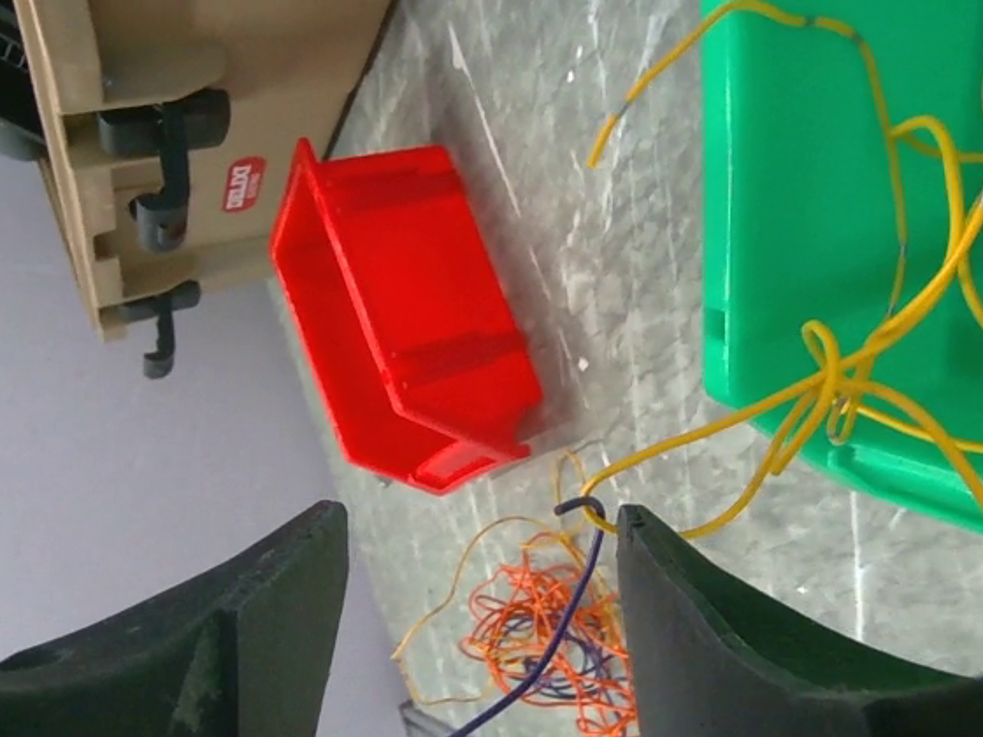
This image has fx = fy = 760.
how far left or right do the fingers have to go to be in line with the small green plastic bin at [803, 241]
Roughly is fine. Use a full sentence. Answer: With respect to the gripper tips, the lateral displacement of the small green plastic bin at [803, 241] is 67 mm to the right.
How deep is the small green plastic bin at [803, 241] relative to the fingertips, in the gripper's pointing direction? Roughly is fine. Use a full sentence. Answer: Counting only the direction the gripper points, the small green plastic bin at [803, 241] is ahead of the jaw tips by 50 mm.
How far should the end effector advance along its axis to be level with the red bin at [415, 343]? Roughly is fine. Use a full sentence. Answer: The gripper's remaining advance to be level with the red bin at [415, 343] is 175 mm.
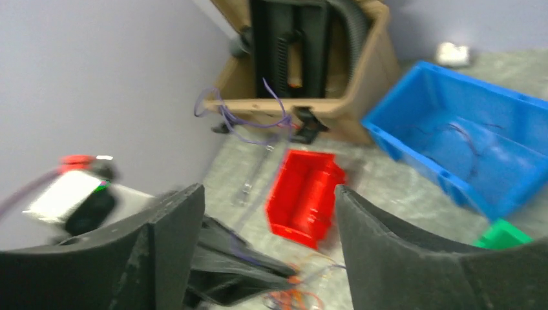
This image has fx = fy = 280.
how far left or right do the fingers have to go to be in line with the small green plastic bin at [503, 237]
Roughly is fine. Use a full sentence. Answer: With respect to the gripper tips, the lateral displacement of the small green plastic bin at [503, 237] is 286 mm to the right.
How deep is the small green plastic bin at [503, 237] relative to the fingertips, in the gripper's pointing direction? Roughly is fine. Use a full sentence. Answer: Counting only the direction the gripper points, the small green plastic bin at [503, 237] is ahead of the jaw tips by 63 mm.
